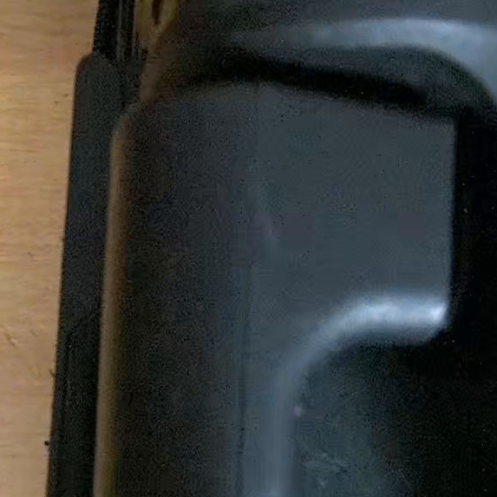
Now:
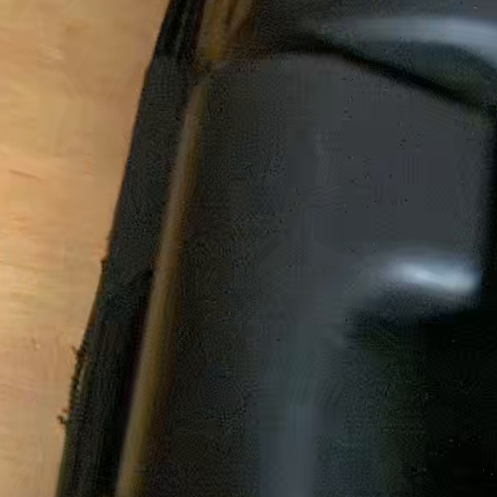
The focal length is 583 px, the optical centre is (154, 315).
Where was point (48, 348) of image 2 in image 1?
[25, 340]
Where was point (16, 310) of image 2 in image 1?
out of view
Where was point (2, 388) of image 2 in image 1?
out of view
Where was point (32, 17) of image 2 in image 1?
out of view
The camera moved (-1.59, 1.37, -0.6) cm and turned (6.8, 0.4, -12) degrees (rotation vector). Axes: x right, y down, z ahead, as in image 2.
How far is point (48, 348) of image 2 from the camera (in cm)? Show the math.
Same point in image 1: (25, 340)
Lens distortion: small
Without the rotation = (25, 340) rotated by (-6.8, -0.4, 12) degrees = (10, 381)
Shift in x = 10 − 48 = -38 px
Pixels from centre = 10 − 154 = -144 px
Depth = (focal length × move right − pixels from centre × move ahead) / shift = (583 × (-1.59) − (-144) × (-0.6)) / (-38) = (-926.97 − 86.4) / (-38) = -1013.37 / (-38) = 26.7 cm
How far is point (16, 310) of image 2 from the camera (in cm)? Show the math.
Same point in image 1: out of view, so can't triangulate
Depth by eye ≈ 26.0 cm
